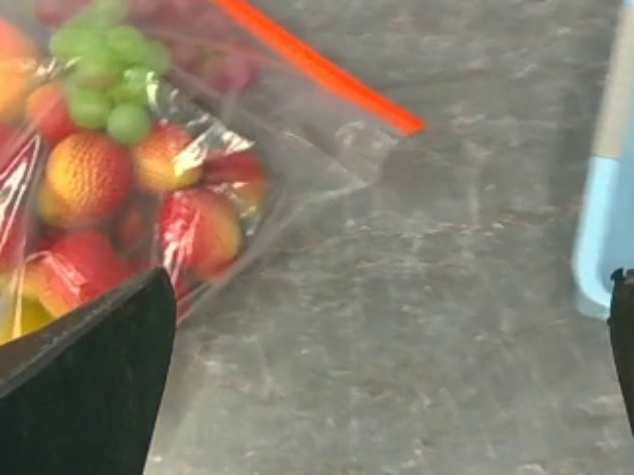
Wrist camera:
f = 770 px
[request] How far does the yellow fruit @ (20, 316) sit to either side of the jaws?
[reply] 164 mm left
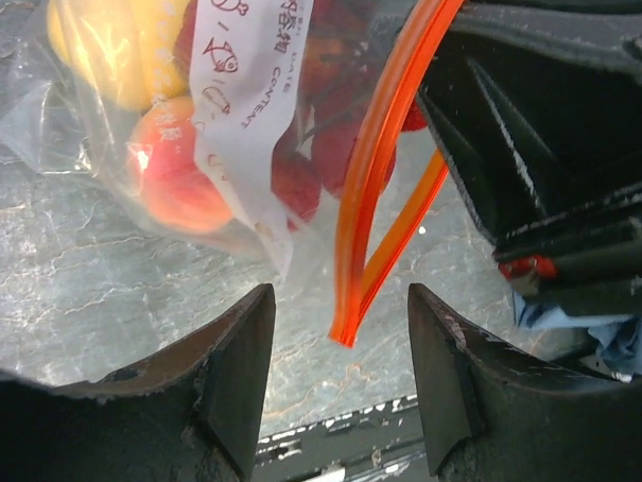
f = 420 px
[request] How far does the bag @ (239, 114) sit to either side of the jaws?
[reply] 33 mm left
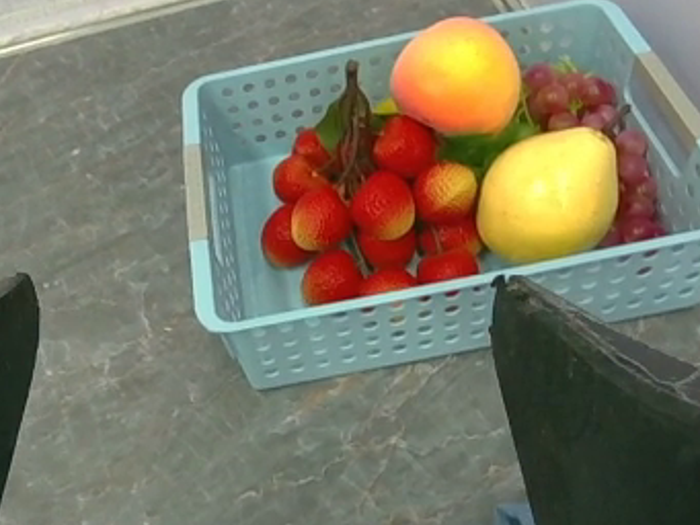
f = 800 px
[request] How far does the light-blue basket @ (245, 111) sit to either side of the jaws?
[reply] 15 mm left
